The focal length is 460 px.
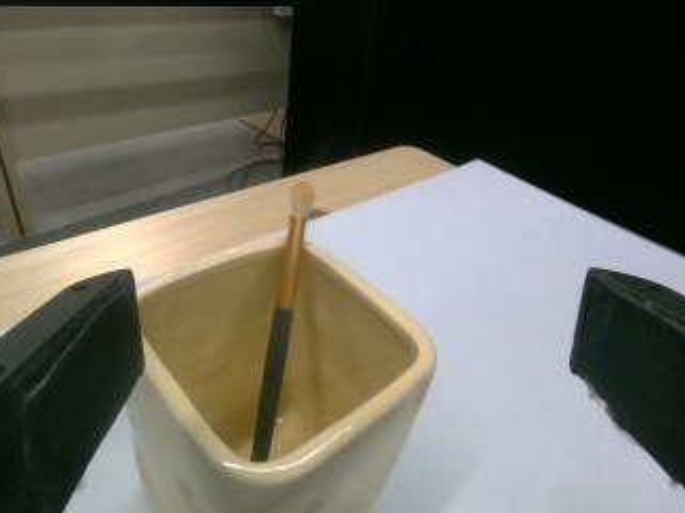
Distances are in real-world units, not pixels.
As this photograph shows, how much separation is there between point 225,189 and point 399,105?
0.735m

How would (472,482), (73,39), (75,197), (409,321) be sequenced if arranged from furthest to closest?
1. (75,197)
2. (73,39)
3. (472,482)
4. (409,321)

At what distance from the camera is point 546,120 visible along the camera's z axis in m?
0.991

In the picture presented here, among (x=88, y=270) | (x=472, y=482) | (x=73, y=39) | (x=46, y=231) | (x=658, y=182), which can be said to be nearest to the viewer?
(x=472, y=482)

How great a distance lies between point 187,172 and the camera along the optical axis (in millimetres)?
1690

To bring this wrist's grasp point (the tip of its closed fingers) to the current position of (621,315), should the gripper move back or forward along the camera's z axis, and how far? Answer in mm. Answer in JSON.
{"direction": "back", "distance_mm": 37}

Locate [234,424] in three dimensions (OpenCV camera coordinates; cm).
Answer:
(-5.0, 7.7, 20.9)

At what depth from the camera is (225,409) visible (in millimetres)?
202

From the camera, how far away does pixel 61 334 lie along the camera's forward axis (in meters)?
0.061

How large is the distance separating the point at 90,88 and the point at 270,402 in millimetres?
1317

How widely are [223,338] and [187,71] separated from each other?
4.639 feet

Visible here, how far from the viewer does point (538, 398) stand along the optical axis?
0.941 feet

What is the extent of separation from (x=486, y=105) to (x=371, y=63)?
0.409 metres

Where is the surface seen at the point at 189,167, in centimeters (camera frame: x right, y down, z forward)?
(-57.6, -33.3, 169.9)

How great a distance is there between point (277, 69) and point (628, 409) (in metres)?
1.751

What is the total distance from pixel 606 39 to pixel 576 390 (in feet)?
2.639

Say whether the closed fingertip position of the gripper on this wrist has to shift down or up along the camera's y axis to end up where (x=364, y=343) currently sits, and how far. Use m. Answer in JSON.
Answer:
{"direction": "down", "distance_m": 0.026}

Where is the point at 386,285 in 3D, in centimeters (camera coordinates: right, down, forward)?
(3.2, 2.1, 34.8)

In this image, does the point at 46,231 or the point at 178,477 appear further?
the point at 46,231

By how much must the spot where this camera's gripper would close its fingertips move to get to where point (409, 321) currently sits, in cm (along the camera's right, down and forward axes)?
(2.0, 1.5, 4.4)

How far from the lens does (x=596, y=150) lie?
0.936 metres

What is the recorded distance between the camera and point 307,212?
0.582 ft

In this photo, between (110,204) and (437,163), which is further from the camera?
(110,204)

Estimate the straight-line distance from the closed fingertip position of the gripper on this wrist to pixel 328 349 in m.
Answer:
0.086

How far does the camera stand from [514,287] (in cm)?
37.6

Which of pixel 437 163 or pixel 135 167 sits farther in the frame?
pixel 135 167

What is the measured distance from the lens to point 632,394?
0.074 metres
